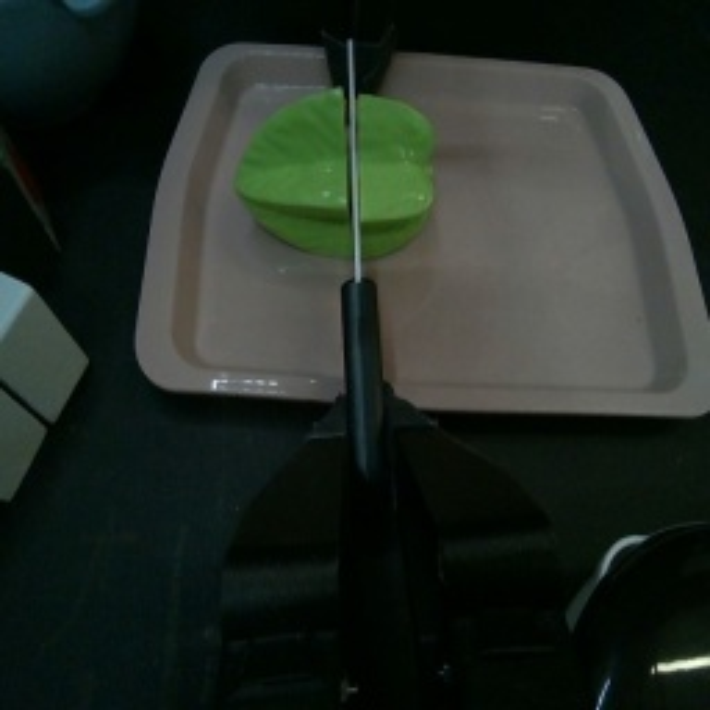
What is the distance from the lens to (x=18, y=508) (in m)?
0.146

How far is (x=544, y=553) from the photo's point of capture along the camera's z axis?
73 millimetres

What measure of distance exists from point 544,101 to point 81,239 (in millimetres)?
234

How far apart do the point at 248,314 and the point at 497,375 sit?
4.01 inches

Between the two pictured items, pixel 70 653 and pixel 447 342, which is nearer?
pixel 70 653

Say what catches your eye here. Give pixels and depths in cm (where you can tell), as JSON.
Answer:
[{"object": "pink board", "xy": [556, 306], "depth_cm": 18.5}, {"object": "knife", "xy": [361, 348]}, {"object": "starfruit", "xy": [300, 181]}, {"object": "white block", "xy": [31, 348], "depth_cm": 13.9}]

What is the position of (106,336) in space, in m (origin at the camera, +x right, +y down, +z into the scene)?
(-0.099, -0.006, 0.171)

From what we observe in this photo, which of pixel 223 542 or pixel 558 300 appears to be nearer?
pixel 223 542

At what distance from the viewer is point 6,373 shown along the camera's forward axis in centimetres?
13.3

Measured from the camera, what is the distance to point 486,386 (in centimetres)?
15.9

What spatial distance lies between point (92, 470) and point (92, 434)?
0.035ft

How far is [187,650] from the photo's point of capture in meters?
0.134

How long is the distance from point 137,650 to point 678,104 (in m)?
0.320

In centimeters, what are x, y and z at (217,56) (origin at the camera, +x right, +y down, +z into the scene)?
(-7.2, -11.7, 22.3)

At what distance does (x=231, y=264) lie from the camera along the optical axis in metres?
0.186

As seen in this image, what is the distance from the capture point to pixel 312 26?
9.97 inches

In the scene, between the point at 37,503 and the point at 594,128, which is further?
the point at 594,128

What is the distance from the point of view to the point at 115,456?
0.155 m
